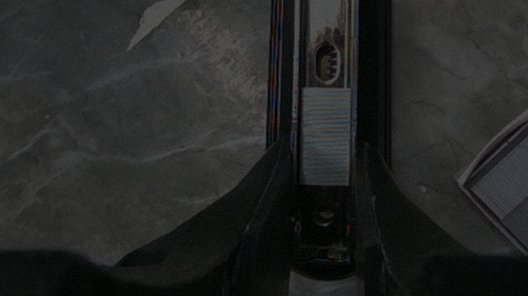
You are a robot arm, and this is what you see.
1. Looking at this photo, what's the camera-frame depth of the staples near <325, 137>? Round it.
approximately 14 cm
